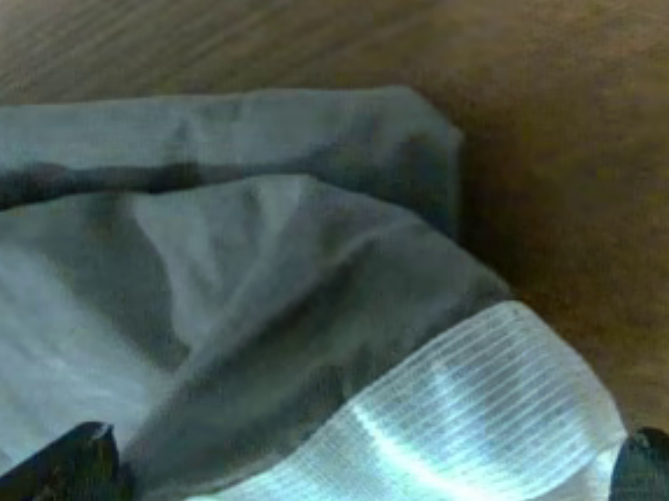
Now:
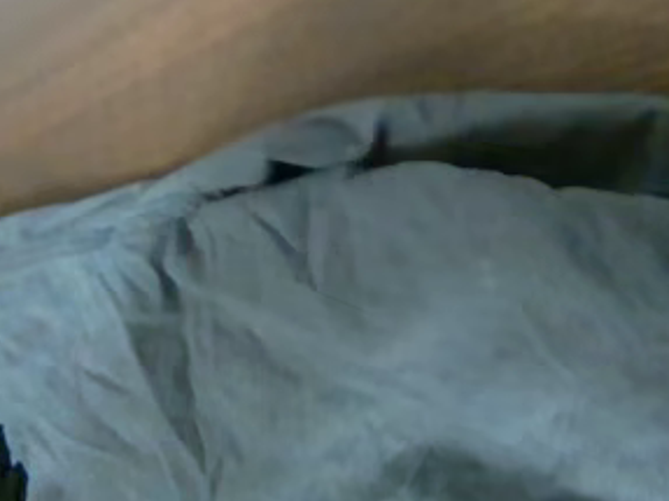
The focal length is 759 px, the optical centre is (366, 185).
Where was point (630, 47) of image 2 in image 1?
out of view
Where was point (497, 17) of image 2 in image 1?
out of view
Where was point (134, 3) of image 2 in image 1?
out of view
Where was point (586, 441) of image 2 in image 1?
out of view
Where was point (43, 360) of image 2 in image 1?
out of view
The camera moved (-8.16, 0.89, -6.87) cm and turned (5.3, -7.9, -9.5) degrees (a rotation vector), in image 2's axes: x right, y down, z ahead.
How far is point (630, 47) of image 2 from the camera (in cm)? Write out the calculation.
In image 1: out of view, so can't triangulate
Depth ~ 24.2 cm
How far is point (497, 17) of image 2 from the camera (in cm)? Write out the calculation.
In image 1: out of view, so can't triangulate
Depth ~ 27.6 cm
